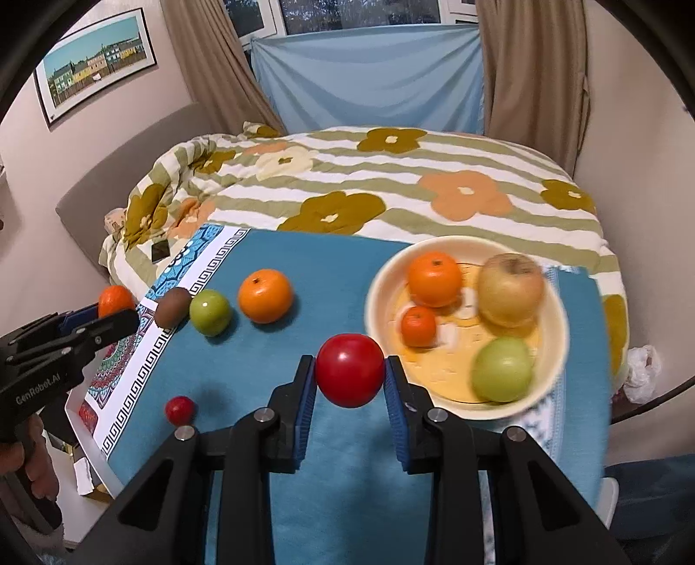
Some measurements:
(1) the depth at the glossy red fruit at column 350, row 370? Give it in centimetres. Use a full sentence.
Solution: The camera is separated from the glossy red fruit at column 350, row 370 by 10.6 centimetres.
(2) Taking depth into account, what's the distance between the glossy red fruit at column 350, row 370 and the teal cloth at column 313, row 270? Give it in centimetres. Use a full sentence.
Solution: The real-world distance between the glossy red fruit at column 350, row 370 and the teal cloth at column 313, row 270 is approximately 23.7 centimetres.
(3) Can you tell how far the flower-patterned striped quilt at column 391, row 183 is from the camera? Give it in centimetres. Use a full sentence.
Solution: From where the picture was taken, the flower-patterned striped quilt at column 391, row 183 is about 75.0 centimetres away.
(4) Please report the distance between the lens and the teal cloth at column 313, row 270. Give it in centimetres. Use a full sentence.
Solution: From where the picture was taken, the teal cloth at column 313, row 270 is about 33.0 centimetres away.
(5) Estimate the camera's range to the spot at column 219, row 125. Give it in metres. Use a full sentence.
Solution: Measured from the camera, the spot at column 219, row 125 is 1.352 metres away.
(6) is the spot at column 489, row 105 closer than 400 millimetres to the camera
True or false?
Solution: false
